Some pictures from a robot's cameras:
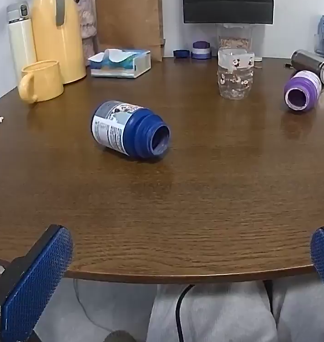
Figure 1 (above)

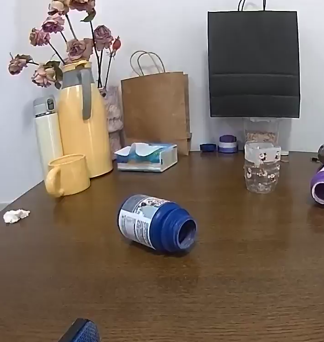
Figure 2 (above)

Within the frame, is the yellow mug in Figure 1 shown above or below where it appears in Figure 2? Above.
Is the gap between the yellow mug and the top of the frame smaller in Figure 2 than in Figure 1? No.
